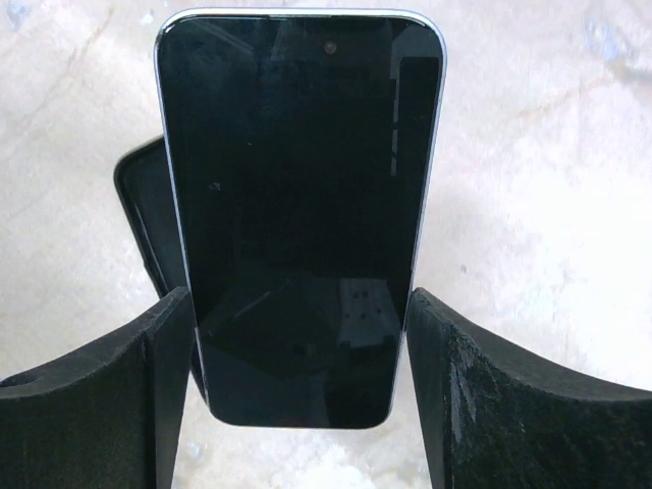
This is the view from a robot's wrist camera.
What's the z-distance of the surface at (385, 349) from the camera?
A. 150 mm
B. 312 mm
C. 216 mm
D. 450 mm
A.
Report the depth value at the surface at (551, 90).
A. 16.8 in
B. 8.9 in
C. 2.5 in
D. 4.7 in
B.
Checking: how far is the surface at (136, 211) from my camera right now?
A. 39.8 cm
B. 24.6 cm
B.
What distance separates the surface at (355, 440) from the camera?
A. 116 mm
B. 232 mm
B.
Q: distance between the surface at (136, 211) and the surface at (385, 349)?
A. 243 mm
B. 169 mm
B.
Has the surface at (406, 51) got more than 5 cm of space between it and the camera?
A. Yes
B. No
A.
